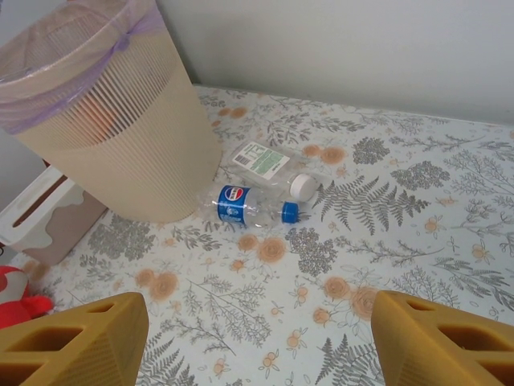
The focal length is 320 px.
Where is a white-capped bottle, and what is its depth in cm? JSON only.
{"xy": [271, 169], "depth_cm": 49.7}
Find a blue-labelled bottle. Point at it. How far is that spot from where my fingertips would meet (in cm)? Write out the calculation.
Where the fingertips would meet: at (259, 307), depth ≈ 9.4 cm
Blue-labelled bottle: at (250, 207), depth ≈ 45.1 cm
Forward = object depth - fingertip depth = 45.1 - 9.4 = 35.7 cm
Right of the fingertips ≈ -1.0 cm
Down from the fingertips ≈ -1.3 cm
Straight-line distance = sqrt(forward^2 + right^2 + down^2) = sqrt(35.7^2 + (-1.0)^2 + (-1.3)^2) = 35.7 cm
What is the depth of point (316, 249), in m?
0.43
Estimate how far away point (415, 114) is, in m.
0.53
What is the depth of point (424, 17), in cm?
46.4
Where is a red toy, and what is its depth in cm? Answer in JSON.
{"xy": [20, 307], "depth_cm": 48.5}
